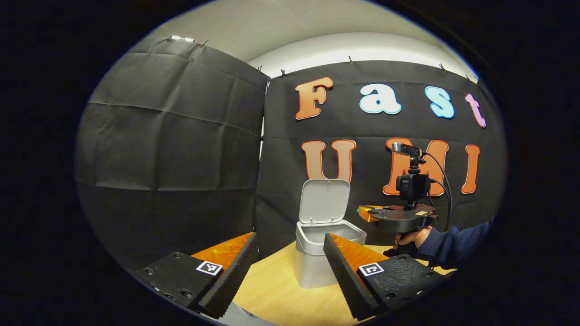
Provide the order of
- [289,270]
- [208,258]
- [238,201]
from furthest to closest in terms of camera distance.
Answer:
[238,201] → [289,270] → [208,258]

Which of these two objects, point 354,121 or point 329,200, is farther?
point 354,121

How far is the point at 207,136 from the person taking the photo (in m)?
0.693

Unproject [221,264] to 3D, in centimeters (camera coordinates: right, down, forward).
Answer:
(-4.8, 7.9, 7.1)

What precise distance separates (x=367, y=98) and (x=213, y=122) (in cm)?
92.9

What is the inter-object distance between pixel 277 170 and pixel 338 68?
0.987 meters

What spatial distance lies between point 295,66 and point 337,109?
77.3cm

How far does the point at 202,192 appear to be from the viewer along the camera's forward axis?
671mm

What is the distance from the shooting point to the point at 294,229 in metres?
1.011

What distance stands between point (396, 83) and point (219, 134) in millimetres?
1158

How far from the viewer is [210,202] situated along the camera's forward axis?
71.0cm

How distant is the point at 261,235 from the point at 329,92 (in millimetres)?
1285

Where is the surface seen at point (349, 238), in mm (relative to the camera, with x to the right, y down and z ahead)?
(255, 358, 515)

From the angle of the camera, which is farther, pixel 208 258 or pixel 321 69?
pixel 321 69

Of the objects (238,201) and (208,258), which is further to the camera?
(238,201)

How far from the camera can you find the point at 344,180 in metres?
0.582

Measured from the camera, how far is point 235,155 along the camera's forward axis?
0.867 meters

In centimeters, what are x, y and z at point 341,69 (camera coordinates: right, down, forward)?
(37.9, -80.8, 79.2)

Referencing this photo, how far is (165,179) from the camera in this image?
0.499 m

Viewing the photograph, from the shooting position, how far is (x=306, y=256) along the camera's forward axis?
0.380 meters

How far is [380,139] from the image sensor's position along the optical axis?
2.147 ft

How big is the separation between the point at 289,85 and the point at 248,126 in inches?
21.05

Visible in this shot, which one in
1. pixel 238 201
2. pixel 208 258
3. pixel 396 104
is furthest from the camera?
pixel 238 201
